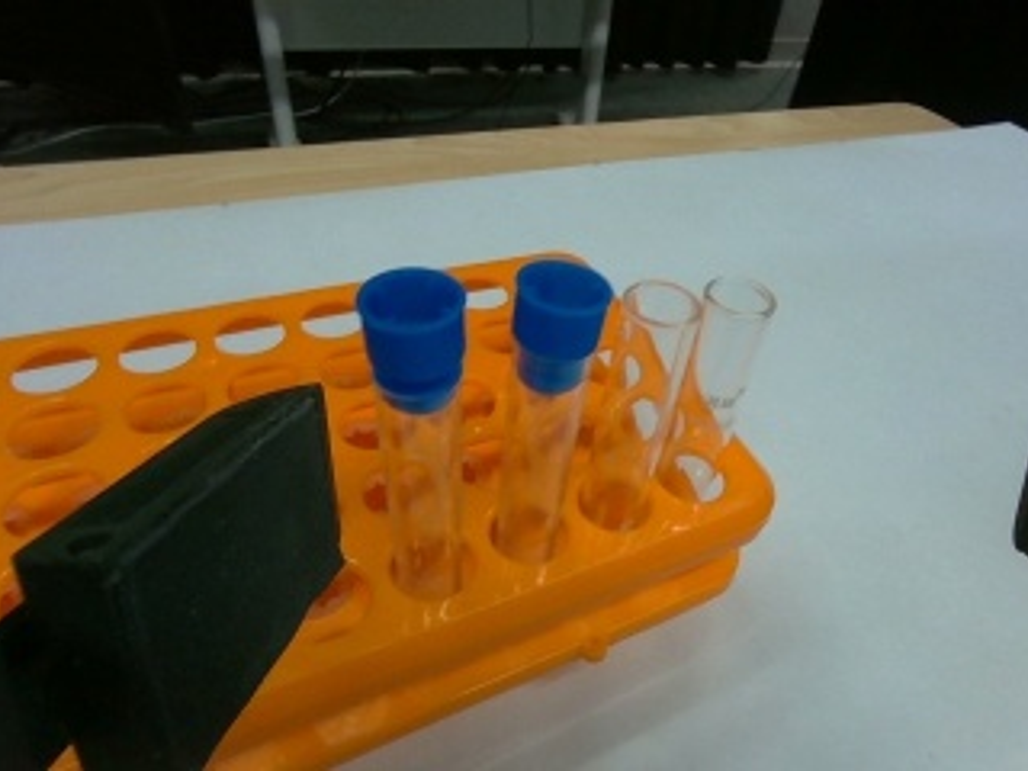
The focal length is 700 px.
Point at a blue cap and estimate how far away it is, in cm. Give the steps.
Pixel: (409, 300)
Opposite edges: (411, 268), (411, 412)
Apparent size = 412 - 268 = 144 px
Physical size ~ 2.3 cm
Distance = focal length * physical size / apparent size = 700 * 2.3 / 144 = 11.2 cm
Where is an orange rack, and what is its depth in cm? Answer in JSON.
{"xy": [69, 399], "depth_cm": 16.7}
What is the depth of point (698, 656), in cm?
19.3
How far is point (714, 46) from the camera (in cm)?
240.8
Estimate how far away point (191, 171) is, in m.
0.38
